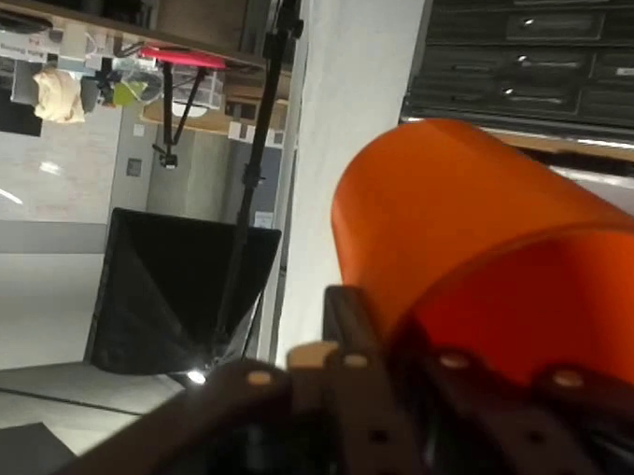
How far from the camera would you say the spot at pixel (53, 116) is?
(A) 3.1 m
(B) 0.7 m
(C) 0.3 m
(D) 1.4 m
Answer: A
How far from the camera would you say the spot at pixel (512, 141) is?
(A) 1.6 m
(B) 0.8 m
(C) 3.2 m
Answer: A
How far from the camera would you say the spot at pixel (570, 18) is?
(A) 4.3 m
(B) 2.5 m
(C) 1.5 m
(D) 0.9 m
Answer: C
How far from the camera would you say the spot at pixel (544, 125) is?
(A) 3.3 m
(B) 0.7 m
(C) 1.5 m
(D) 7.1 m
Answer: C
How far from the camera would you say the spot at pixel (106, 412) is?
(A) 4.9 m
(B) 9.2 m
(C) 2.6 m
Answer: A
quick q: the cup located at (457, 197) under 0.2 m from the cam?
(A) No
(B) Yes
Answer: B
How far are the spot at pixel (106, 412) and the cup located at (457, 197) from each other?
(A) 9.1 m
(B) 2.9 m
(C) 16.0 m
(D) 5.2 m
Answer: D
